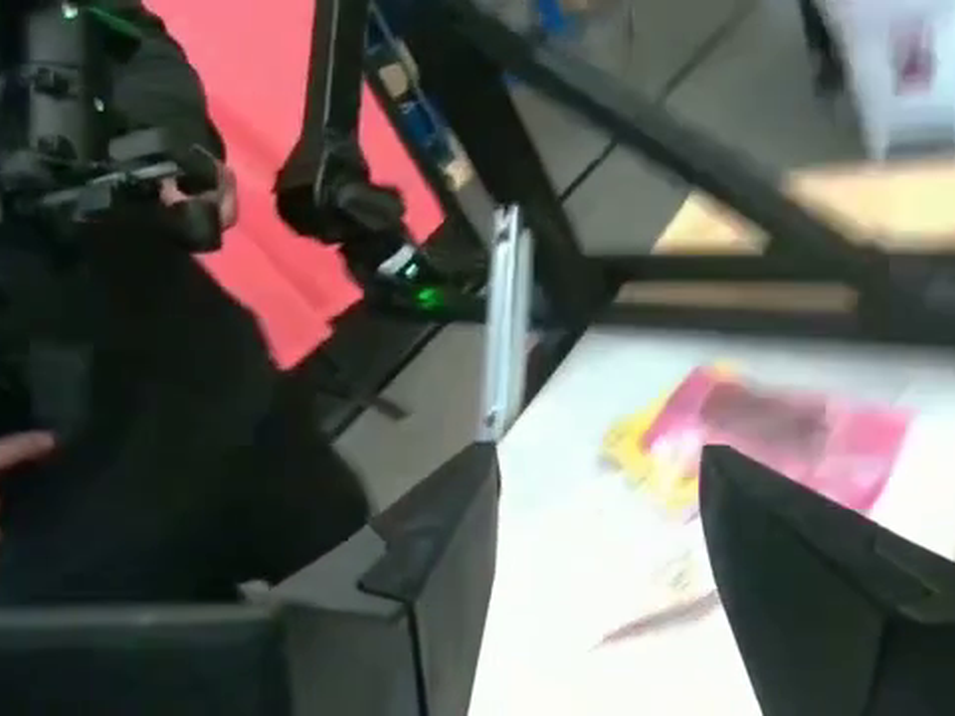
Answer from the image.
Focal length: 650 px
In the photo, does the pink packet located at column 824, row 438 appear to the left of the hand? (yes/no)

no

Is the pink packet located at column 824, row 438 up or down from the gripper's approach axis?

down

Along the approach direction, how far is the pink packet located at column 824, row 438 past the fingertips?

~17.5 centimetres

